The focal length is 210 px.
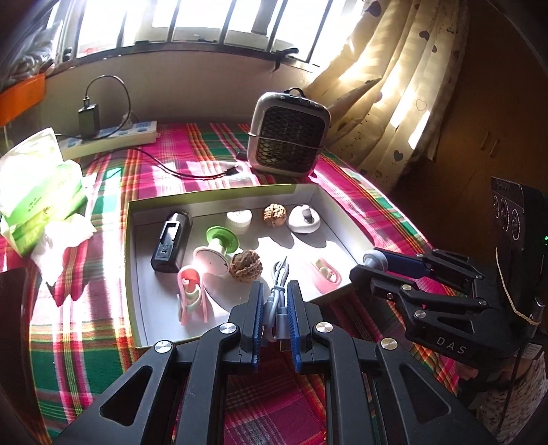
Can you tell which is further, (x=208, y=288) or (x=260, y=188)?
(x=260, y=188)

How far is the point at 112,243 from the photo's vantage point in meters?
0.173

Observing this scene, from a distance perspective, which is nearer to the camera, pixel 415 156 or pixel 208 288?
pixel 208 288

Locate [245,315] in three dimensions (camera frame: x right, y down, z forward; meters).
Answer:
(-0.013, 0.036, 0.088)

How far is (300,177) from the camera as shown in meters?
0.349

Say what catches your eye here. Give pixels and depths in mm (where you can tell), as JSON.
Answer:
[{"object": "green tissue pack", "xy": [41, 185]}, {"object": "shallow box", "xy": [135, 260], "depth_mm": 167}, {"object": "coiled grey cable", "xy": [278, 289]}, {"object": "small heater", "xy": [289, 134], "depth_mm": 289}]

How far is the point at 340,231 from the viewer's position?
0.852 ft

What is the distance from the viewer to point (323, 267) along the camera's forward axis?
205 mm

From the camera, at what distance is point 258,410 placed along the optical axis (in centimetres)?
11.3

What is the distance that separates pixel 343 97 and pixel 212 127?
0.366 m

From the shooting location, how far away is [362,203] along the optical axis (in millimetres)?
359

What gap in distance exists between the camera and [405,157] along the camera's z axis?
74.1 centimetres

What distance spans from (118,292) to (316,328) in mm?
169

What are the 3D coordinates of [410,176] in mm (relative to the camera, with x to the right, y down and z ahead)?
(663, -273, 841)

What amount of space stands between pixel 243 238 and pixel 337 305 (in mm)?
121

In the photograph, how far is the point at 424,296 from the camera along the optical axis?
0.342 ft

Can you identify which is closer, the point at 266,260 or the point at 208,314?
the point at 208,314

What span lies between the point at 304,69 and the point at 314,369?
0.709 meters
